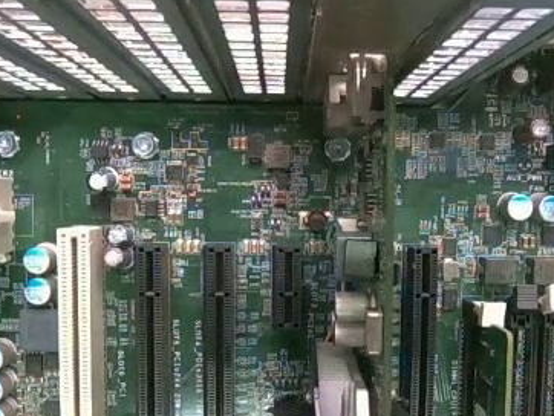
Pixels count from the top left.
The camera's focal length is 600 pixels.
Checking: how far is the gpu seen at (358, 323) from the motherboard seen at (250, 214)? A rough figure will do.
6 cm
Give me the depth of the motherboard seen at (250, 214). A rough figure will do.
19 cm
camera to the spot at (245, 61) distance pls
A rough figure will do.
13 cm
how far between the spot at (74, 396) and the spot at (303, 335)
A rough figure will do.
7 cm
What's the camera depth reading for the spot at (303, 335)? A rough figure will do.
19 cm
